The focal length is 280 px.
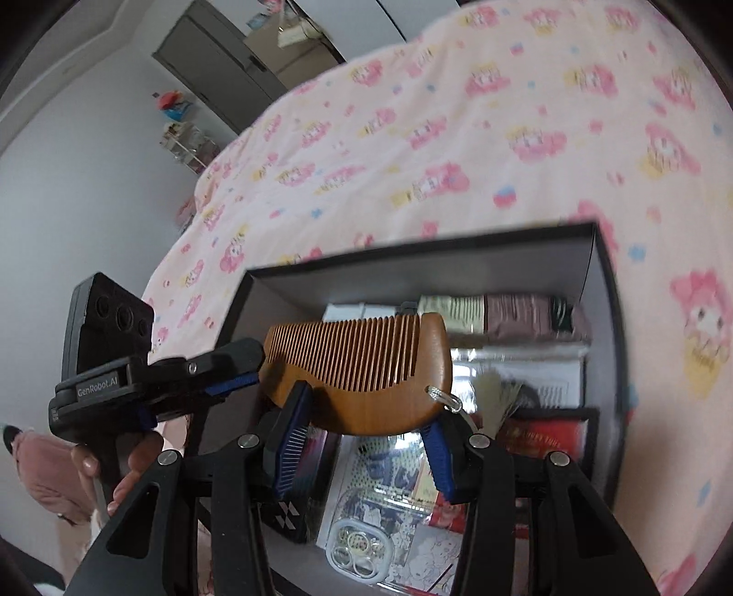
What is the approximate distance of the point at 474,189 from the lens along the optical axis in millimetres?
290

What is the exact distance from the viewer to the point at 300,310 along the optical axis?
0.322m

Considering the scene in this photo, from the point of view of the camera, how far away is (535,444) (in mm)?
131

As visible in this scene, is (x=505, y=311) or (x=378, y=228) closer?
(x=505, y=311)

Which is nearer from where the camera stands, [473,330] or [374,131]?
[473,330]

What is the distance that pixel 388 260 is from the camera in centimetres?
19.2

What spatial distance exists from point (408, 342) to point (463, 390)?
0.098 m

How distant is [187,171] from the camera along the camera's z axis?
6.532 feet

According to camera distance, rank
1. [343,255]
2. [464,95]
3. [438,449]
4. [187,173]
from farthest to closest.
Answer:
[187,173], [464,95], [343,255], [438,449]

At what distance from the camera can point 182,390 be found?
127mm

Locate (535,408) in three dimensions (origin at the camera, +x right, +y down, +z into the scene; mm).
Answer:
(101, 55, 135)

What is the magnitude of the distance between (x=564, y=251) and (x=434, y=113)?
0.421 m

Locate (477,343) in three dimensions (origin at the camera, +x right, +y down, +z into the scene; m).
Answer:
(0.080, 0.021, 0.185)

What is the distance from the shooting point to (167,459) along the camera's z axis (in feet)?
0.195

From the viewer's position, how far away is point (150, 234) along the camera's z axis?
5.887ft

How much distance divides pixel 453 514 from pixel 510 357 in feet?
0.360

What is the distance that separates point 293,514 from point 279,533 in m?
0.031

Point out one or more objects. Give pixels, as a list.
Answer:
- box (609, 330)
- small ring case (362, 543)
